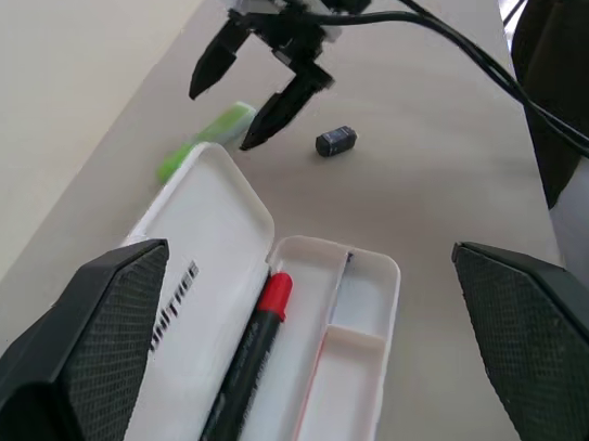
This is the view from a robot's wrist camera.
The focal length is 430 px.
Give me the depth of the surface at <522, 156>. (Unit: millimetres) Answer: That's 357mm.
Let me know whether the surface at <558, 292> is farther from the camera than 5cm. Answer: Yes.
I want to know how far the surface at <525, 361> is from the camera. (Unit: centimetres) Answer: It's about 7.3cm away.
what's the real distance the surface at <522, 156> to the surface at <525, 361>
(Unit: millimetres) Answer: My estimate is 330mm.
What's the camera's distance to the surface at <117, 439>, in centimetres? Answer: Its depth is about 7.0cm.
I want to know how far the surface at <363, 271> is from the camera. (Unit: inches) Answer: I'd say 11.1in.
